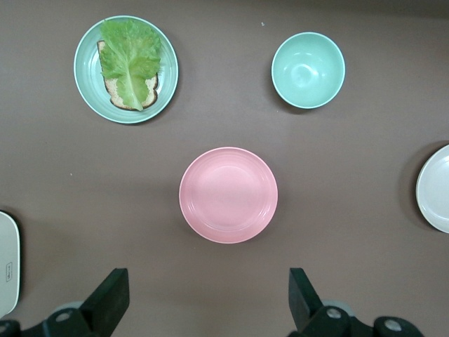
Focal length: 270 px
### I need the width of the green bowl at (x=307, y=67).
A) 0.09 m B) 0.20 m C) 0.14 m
C

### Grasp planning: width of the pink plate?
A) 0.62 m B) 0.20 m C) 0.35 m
B

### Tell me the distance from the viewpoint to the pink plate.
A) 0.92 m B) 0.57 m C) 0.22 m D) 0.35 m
B

